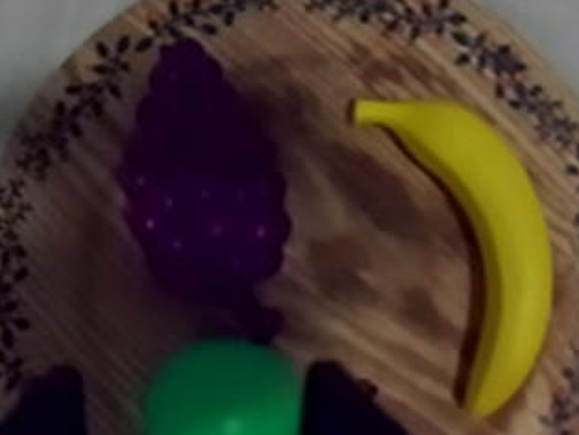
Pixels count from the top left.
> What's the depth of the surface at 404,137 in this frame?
12.3 in.
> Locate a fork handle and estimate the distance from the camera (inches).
Not in frame.
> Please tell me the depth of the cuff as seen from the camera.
Not visible.
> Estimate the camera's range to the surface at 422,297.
12.6 in.
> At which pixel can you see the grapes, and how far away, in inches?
206,191, 10.5 in
